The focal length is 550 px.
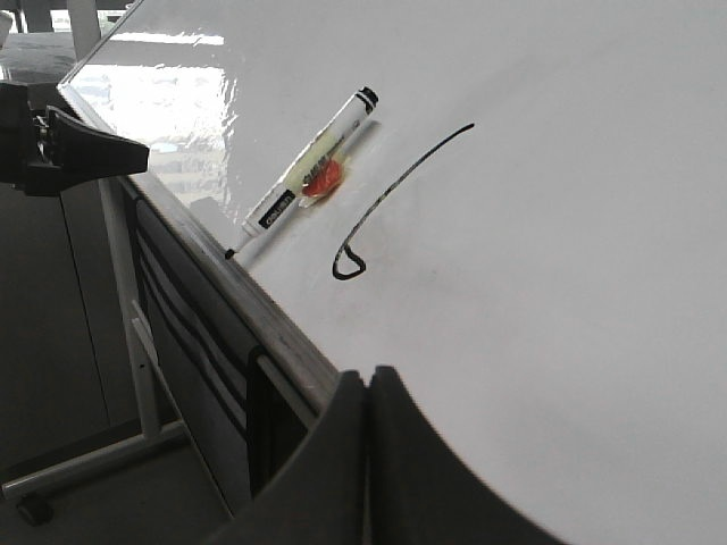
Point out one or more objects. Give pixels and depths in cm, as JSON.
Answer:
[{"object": "rail", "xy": [228, 285], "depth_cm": 35.8}, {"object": "pen", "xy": [306, 175], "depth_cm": 35.8}]

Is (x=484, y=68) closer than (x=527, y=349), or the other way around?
(x=527, y=349)

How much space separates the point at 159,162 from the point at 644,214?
428mm

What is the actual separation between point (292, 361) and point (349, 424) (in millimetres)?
209

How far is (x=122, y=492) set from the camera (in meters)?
1.254

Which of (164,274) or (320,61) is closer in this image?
(320,61)

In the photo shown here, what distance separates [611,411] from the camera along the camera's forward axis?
0.208m

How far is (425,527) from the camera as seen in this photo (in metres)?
0.062

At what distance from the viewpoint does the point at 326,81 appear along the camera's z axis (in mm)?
431

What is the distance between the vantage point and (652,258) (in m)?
0.229

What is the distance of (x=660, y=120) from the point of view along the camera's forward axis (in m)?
0.259

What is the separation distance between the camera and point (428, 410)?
0.246 meters

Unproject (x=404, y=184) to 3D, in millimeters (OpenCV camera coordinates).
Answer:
(22, -45, 326)

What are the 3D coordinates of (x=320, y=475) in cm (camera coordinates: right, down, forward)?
(-0.6, 2.8, 7.4)

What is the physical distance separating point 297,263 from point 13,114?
209 millimetres

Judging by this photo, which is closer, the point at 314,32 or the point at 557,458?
the point at 557,458

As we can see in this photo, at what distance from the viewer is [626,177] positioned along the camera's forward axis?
0.253 metres

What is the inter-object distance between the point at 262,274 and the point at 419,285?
11.5 centimetres
